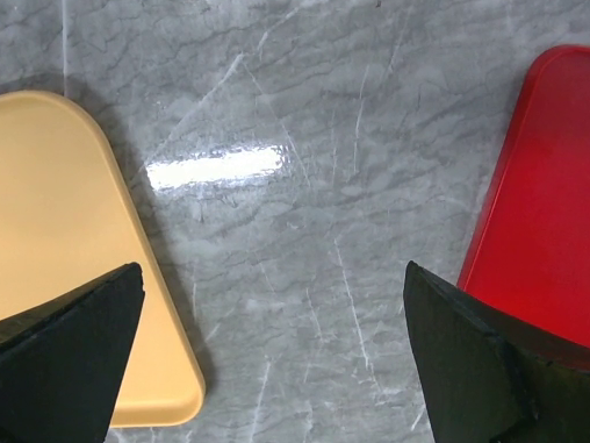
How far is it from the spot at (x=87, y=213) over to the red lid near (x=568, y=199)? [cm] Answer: About 24.2 centimeters.
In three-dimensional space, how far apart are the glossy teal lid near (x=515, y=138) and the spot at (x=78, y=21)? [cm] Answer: This photo doesn't show any glossy teal lid.
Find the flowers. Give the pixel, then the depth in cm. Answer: I don't see any flowers in this image.
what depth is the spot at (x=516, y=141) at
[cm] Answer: About 19.7 centimeters.
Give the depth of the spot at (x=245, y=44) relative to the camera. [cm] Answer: About 20.0 centimeters.
